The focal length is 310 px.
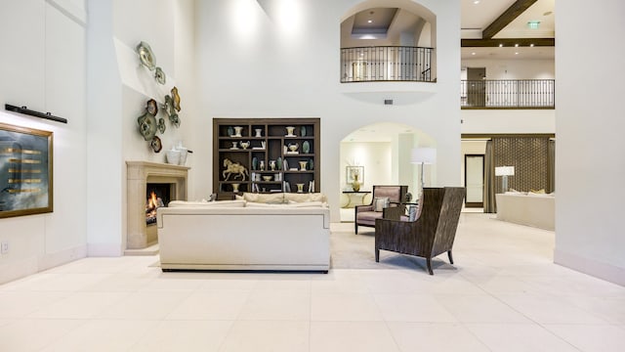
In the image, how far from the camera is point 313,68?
749 centimetres

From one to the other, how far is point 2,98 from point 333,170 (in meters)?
5.70

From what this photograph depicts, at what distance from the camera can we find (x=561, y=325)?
2373 mm

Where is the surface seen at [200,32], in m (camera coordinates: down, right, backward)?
(-3.42, -2.67, -7.46)

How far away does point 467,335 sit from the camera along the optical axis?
7.25 feet

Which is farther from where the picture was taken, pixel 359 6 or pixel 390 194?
pixel 359 6

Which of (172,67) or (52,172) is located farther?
(172,67)

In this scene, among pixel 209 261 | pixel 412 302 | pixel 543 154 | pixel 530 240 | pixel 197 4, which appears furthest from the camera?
pixel 543 154

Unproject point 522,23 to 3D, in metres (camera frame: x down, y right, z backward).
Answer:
(-4.81, 6.66, -9.88)

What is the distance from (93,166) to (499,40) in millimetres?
11788

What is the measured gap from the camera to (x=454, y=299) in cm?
287

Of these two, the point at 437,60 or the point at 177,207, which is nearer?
the point at 177,207

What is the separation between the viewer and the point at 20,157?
340cm

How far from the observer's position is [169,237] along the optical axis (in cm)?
362

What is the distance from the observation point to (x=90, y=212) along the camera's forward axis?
4.39 meters

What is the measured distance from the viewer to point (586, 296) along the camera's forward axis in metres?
2.94

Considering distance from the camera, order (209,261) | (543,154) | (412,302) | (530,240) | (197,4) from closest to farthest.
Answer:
(412,302)
(209,261)
(530,240)
(197,4)
(543,154)

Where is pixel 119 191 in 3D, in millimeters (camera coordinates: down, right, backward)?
(213, -2719, -4402)

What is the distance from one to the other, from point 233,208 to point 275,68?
4886 millimetres

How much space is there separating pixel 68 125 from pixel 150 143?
1.23 metres

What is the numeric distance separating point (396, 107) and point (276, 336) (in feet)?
21.3

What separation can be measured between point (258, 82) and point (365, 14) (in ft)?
13.7

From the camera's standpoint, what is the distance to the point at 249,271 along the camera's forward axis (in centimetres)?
363
